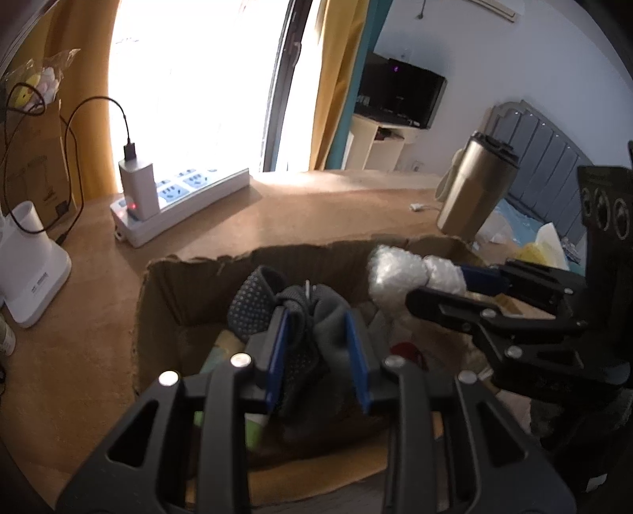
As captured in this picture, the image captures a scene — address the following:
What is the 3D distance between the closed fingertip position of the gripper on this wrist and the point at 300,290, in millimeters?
18

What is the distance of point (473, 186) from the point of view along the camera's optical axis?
26.9cm

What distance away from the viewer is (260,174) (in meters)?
0.36

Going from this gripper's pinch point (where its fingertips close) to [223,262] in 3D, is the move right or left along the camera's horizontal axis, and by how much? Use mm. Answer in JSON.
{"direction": "left", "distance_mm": 53}

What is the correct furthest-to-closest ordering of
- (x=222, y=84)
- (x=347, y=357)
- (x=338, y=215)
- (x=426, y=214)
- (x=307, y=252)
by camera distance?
(x=222, y=84) → (x=426, y=214) → (x=338, y=215) → (x=307, y=252) → (x=347, y=357)

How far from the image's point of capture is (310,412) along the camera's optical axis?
0.11 meters

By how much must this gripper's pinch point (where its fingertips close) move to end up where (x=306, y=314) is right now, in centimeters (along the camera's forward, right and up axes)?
(-0.2, -0.4, 0.3)

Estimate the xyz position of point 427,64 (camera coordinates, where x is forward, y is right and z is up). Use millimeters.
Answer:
(1295, 881, 1496)

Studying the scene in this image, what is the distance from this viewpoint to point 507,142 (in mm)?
1346

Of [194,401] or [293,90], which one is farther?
[293,90]

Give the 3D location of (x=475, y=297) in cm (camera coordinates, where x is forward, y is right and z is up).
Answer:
(15.8, 12.6, -3.3)

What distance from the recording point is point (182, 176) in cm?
26.8

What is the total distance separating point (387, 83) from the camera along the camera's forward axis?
1.38 m

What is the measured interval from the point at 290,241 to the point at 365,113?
3.778 feet

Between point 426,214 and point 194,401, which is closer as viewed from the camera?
point 194,401

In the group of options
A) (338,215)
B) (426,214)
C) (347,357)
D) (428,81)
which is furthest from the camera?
(428,81)

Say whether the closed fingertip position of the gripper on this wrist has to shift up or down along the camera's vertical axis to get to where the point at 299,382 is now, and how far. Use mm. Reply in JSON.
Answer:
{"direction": "down", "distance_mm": 31}

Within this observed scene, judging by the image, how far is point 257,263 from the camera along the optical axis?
14.4cm

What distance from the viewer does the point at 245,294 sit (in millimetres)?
126

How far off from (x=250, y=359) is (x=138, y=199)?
199 mm

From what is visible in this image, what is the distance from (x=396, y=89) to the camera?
1372 millimetres

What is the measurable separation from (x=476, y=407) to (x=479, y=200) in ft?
1.01

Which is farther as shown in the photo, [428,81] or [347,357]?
[428,81]

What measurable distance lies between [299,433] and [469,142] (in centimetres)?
37.0

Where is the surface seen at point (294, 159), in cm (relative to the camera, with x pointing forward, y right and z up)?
(106.5, -9.6, 44.7)

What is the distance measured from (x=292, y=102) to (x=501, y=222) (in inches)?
42.05

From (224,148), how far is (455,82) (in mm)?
1782
